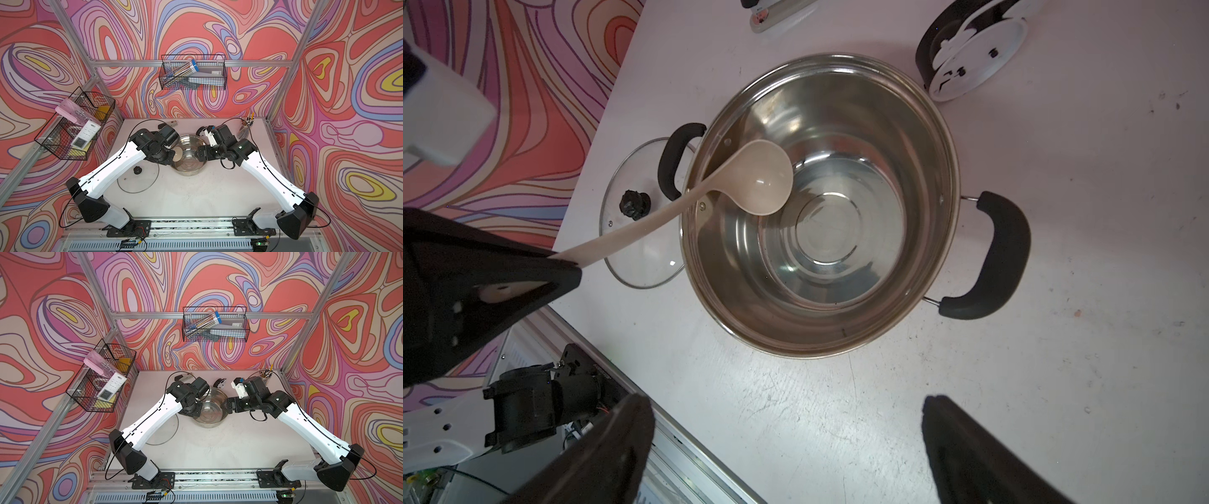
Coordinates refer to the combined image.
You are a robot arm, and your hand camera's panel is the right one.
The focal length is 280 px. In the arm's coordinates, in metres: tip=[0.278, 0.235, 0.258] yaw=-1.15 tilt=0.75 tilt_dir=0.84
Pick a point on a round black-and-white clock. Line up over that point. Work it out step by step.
Round black-and-white clock: pixel (970, 52)
Where the gripper would land: (871, 345)
Offset right in the image ~ 0.112 m
Offset up in the image ~ 0.263 m
Image right, in the arm's axes = (cos(yaw), sin(yaw)) = (cos(-1.15), sin(-1.15)) = (0.408, -0.913)
Image up, in the arm's axes = (-sin(yaw), cos(yaw)) = (0.913, 0.408)
Move = offset right * image right + offset up * image up = 0.112 * (0.408, -0.913) + 0.263 * (0.913, 0.408) = (0.286, 0.005) m
Target = tip + move = (0.278, 0.235) + (0.286, 0.005) = (0.564, 0.240) m
Length of the move = sqrt(0.286**2 + 0.005**2) = 0.286 m
Lined up before the move (within 0.02 m)? 0.286 >= 0.02, so no
